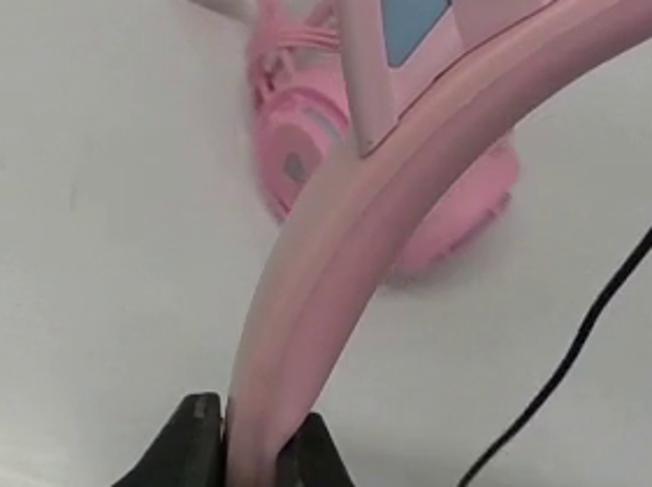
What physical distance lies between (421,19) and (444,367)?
49.9cm

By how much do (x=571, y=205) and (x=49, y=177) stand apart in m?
0.360

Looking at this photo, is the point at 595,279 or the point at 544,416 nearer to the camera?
the point at 544,416

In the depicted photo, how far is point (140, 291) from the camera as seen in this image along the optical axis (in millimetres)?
543

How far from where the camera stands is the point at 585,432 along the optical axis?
1.994 ft

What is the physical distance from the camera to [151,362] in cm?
53.2

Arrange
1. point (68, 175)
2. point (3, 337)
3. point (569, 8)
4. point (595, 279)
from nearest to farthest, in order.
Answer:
point (569, 8), point (3, 337), point (68, 175), point (595, 279)

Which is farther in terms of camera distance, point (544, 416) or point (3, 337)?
point (544, 416)

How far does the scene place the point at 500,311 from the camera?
616mm

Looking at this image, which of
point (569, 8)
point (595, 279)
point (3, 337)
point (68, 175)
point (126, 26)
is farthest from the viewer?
point (595, 279)

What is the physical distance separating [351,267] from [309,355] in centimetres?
1.3

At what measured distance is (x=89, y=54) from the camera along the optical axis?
0.580m

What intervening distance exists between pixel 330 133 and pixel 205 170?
0.107m

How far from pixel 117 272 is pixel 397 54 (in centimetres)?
45.6

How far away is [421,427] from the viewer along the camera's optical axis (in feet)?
1.877

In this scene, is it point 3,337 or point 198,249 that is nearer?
point 3,337

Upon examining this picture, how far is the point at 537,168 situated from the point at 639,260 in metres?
0.097

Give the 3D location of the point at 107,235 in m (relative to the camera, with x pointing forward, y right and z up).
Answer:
(0.548, -0.132, 0.004)

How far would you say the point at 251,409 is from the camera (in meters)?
0.120

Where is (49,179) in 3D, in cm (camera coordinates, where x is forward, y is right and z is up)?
(54.7, -16.6, 3.8)

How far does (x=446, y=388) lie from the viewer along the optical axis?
0.586 metres

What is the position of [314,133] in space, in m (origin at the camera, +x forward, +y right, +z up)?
(0.509, -0.007, 0.060)

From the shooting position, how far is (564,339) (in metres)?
0.625
